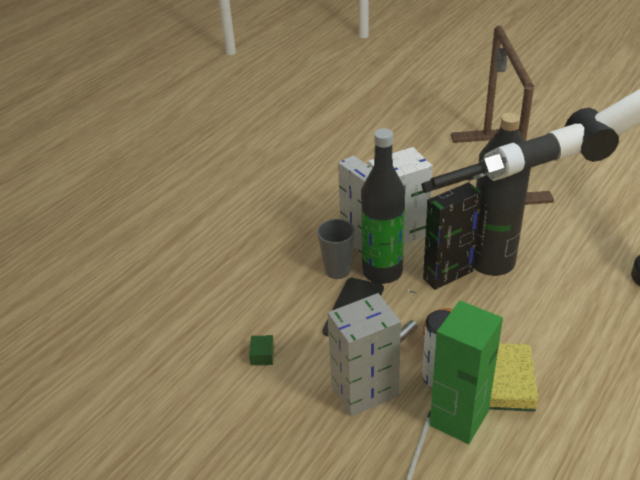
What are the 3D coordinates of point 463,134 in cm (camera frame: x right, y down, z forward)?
(32.8, -24.1, 176.7)

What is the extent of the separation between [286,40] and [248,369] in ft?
3.96

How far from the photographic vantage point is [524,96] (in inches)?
56.14

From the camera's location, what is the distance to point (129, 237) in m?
1.56

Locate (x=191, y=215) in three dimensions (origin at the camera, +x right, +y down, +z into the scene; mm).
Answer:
(-267, -51, 1604)

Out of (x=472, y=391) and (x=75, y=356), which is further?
(x=75, y=356)

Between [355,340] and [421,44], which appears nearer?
[355,340]

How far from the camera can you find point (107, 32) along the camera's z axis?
2295 millimetres

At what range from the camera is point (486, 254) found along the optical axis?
1.40m

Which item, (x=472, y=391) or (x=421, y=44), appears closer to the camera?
(x=472, y=391)

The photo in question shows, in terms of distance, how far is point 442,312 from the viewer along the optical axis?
1175 millimetres

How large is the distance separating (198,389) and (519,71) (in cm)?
82.4

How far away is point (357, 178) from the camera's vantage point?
4.535 ft

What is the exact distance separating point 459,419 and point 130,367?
1.804 feet

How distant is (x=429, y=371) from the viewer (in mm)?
1210

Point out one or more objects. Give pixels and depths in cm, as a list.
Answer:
- block (261, 350): 127.8 cm
- sponge (514, 379): 120.3 cm

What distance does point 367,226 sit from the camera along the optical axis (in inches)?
53.16

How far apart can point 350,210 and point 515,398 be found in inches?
18.56
